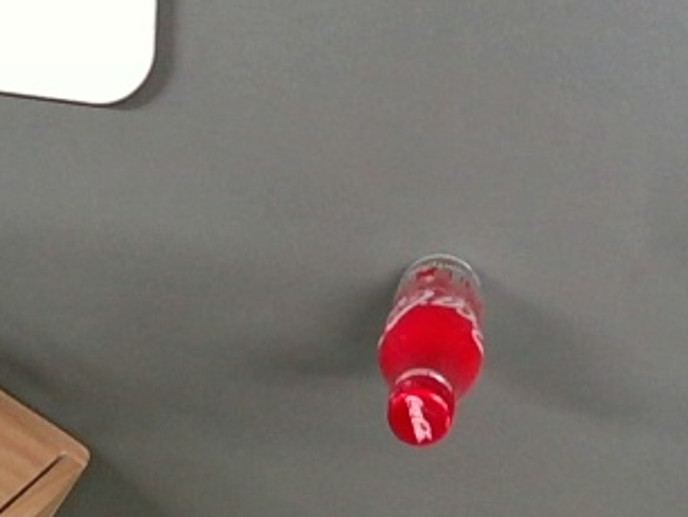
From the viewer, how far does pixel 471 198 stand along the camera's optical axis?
510mm

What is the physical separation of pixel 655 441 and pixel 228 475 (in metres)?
0.278

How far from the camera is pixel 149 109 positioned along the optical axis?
1.729 feet

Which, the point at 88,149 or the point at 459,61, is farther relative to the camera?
the point at 88,149

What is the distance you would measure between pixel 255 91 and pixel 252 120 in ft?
0.056

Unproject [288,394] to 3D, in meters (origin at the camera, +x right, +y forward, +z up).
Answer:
(-0.034, 0.557, -0.087)

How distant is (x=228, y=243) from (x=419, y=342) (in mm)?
185

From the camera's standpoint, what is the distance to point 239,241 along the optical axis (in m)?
0.538

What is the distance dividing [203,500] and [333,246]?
19.8 cm

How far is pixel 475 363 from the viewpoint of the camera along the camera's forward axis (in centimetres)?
41.4

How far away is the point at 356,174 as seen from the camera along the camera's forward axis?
517 mm

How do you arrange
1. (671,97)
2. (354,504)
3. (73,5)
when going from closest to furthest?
(671,97), (73,5), (354,504)

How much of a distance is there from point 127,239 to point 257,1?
16.5cm

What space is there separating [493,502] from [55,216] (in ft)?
1.082

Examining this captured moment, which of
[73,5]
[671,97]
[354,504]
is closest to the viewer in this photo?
[671,97]

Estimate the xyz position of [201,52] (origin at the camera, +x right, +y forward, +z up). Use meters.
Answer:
(-0.081, 0.514, 0.119)

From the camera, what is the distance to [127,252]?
21.69 inches

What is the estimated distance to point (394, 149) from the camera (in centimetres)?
51.0

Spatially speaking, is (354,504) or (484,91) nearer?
(484,91)

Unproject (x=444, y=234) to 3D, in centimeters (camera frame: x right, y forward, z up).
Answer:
(6.1, 51.8, 1.4)

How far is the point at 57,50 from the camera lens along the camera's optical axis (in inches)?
20.62

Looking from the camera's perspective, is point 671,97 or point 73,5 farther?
point 73,5

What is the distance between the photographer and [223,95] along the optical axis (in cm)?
51.8
